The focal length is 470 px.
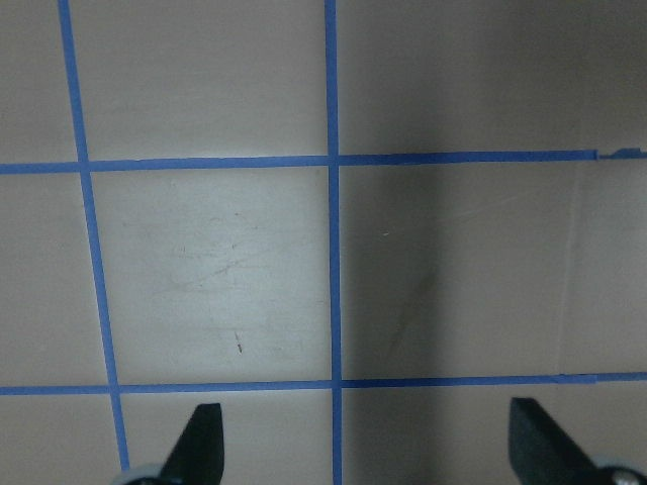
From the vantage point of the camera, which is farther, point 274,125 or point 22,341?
point 22,341

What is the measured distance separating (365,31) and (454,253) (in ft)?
0.749

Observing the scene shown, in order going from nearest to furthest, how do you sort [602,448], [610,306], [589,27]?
[589,27], [610,306], [602,448]

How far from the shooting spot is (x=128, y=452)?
527 millimetres

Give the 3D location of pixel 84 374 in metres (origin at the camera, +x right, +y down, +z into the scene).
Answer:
(-0.260, 0.140, 0.504)

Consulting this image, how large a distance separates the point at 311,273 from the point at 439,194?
14.9 cm

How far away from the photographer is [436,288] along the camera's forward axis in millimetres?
484

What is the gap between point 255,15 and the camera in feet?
1.382

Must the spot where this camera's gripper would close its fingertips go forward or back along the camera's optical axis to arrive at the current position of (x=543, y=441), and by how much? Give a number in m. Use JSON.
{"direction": "back", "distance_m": 0.038}

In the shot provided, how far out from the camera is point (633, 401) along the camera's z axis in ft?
1.694

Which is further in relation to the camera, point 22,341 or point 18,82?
point 22,341

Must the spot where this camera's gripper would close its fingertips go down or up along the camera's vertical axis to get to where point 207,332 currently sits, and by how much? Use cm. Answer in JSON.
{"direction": "down", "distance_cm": 3.6}

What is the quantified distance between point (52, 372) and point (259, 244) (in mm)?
268

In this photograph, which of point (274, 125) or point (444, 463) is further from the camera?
point (444, 463)

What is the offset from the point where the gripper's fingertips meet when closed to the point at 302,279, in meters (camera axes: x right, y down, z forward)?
(-0.036, -0.021, 0.320)

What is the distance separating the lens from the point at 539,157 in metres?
0.453

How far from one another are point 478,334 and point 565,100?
246 millimetres

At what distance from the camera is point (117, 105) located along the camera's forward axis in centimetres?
43.8

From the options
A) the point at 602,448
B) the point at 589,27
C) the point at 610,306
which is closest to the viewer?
the point at 589,27

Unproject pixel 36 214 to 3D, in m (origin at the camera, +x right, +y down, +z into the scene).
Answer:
(-0.286, -0.029, 0.463)

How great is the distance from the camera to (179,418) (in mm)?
517

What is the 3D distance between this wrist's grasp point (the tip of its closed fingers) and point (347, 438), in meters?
0.397

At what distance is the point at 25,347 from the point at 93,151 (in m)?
0.226

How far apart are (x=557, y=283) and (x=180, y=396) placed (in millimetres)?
418

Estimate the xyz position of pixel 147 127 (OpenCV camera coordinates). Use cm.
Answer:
(-16.9, -11.0, 44.3)

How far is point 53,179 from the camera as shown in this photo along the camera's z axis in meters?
0.455

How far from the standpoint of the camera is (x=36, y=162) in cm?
45.0
